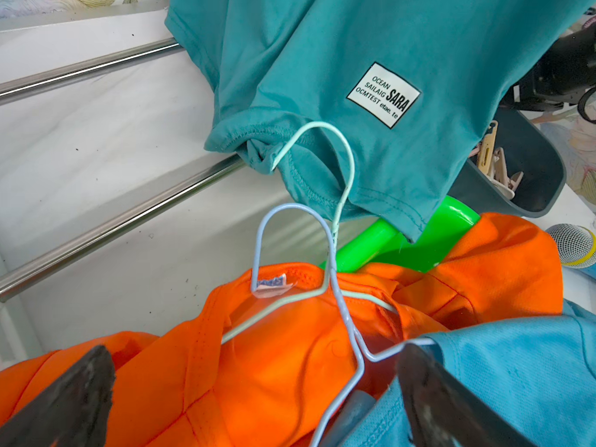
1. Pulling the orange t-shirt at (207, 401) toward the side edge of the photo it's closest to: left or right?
Left.
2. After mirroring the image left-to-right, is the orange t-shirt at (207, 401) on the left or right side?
Right.
